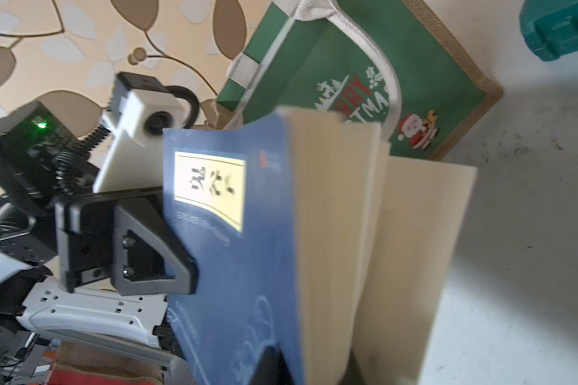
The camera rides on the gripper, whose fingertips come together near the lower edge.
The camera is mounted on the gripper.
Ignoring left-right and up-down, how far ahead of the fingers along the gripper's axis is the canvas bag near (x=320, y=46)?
0.262 metres

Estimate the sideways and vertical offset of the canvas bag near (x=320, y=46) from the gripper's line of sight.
right 0.018 metres, up 0.070 metres

